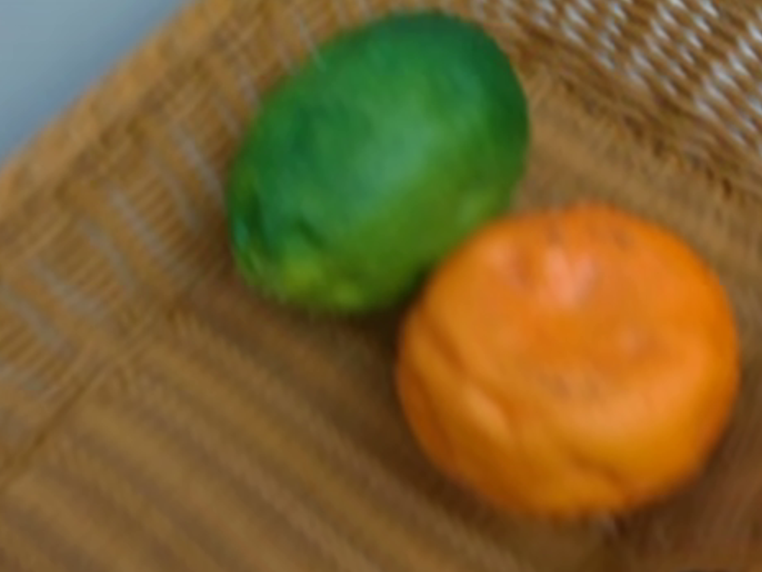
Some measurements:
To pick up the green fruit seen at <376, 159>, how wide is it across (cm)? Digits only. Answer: 5.5
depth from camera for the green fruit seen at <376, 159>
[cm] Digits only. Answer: 21.2
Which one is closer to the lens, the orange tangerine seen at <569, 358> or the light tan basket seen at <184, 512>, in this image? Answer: orange tangerine
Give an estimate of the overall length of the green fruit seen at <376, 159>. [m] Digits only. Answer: 0.079
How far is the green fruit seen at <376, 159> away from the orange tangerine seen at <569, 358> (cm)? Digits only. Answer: 5.8
